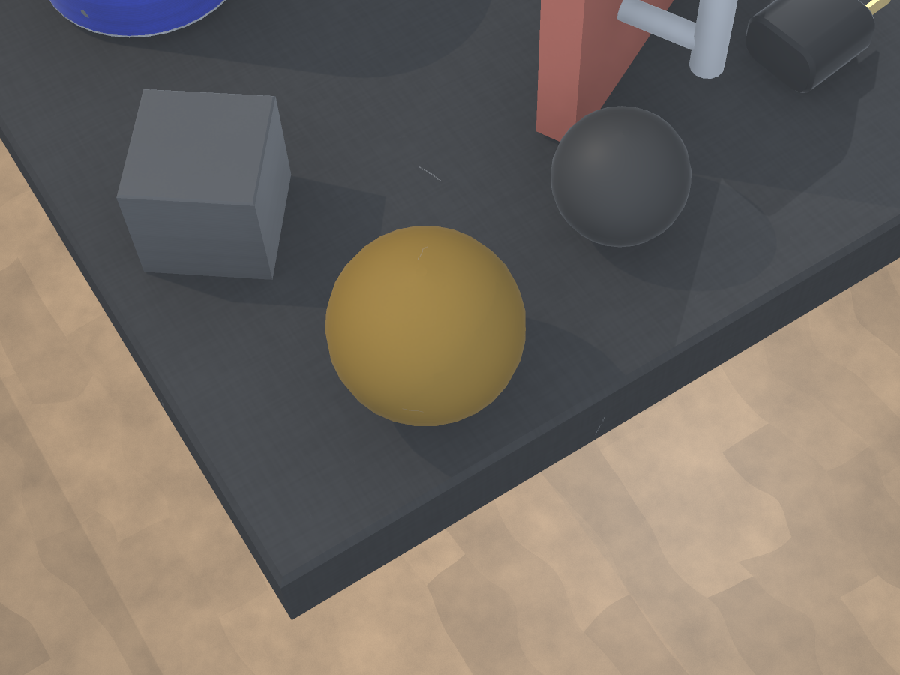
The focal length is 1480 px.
I want to know how far the ball located at (425,325) is from the camera. [cm]
39.1 cm
Estimate the distance from the camera to the block located at (206,184). [cm]
43.2 cm
Which of these two is further from the camera: the point at (238,244), the point at (784,511)?
the point at (784,511)
camera to the point at (38,215) distance pls
[cm]
157.8 cm
